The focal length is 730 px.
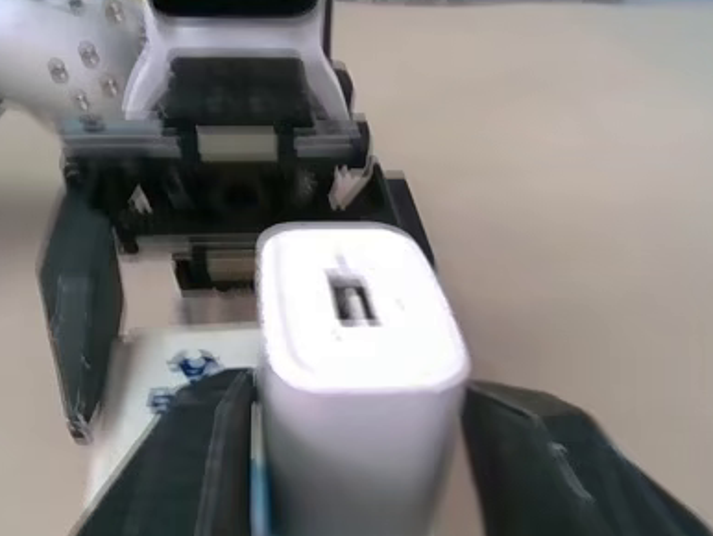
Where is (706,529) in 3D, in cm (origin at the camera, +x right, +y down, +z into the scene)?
(3.2, 2.4, 6.7)

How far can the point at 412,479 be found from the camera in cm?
9.0

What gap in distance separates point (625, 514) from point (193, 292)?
161 mm

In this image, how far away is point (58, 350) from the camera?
146 millimetres

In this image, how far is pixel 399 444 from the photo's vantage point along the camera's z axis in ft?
0.29

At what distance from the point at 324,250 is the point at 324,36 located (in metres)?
0.12

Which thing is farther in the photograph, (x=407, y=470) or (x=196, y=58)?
(x=196, y=58)

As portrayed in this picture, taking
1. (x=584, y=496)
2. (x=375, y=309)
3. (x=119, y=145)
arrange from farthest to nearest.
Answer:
(x=119, y=145) > (x=375, y=309) > (x=584, y=496)

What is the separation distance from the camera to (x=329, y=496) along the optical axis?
0.296ft

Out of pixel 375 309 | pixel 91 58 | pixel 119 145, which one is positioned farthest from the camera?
pixel 91 58

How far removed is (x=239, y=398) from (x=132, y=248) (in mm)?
114

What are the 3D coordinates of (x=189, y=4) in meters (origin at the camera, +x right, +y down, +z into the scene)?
(-0.042, -0.065, 0.184)

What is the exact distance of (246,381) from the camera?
3.74 inches

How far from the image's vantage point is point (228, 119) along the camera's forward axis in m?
0.18

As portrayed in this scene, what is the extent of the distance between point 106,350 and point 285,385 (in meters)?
0.09

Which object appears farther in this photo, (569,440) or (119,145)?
(119,145)

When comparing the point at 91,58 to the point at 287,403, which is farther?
the point at 91,58

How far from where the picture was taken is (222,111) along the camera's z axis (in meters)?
0.18

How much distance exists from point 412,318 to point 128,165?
11.1 centimetres

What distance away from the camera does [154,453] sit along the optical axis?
73 millimetres

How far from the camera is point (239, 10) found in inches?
7.41

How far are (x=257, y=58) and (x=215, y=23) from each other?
0.54 inches

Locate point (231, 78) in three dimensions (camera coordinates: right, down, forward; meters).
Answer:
(-0.032, -0.047, 0.186)
